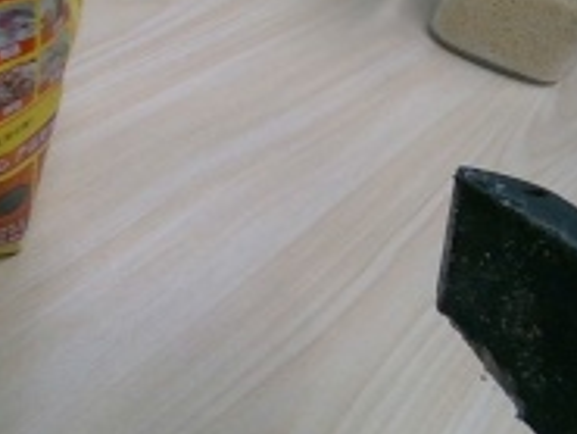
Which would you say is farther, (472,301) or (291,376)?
(291,376)

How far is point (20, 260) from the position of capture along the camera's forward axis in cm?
19.2

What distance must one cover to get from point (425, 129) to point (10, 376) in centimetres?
20.1

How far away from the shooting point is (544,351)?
0.088 m

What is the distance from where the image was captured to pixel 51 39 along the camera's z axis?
14.5cm

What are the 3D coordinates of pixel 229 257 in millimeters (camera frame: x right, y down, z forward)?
(-20, 13, 220)

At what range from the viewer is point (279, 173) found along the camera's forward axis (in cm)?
25.4

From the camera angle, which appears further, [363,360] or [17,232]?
[363,360]

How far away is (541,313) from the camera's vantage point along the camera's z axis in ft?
0.287

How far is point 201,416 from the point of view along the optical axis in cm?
18.1

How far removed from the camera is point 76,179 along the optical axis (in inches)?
8.68

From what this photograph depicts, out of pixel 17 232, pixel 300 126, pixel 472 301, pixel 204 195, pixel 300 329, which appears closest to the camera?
pixel 472 301

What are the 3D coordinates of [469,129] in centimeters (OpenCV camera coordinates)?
(7.6, -3.9, 31.2)

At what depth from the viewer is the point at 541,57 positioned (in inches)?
13.46

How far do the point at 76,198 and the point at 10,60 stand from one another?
8.5 cm

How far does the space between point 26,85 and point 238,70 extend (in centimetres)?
15.5

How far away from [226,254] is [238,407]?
0.052m

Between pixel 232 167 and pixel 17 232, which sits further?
pixel 232 167

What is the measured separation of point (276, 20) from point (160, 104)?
9.7cm

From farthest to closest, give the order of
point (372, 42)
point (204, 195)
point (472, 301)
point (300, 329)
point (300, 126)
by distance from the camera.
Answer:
point (372, 42) > point (300, 126) > point (204, 195) > point (300, 329) > point (472, 301)

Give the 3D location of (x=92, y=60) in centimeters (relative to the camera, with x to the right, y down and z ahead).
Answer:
(-8.0, -6.4, 26.5)

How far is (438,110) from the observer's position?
0.315 metres
